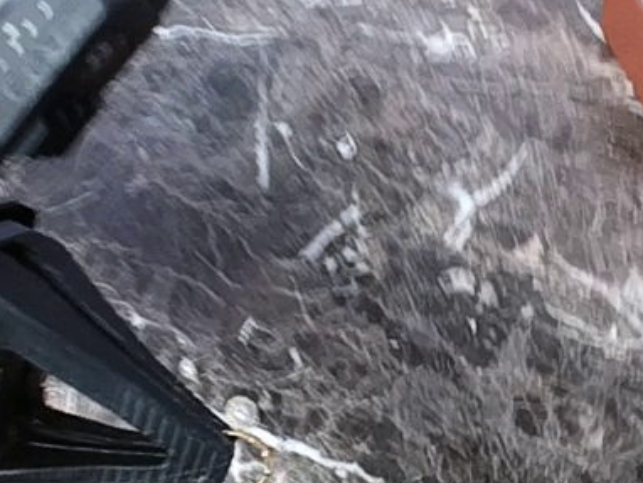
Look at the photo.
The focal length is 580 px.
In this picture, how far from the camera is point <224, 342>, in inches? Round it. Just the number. 11
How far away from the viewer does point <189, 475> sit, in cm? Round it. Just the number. 13
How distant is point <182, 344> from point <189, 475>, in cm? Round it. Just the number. 15
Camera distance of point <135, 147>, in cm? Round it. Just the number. 37
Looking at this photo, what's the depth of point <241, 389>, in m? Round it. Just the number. 0.26
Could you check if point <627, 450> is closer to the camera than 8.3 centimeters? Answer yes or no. No.
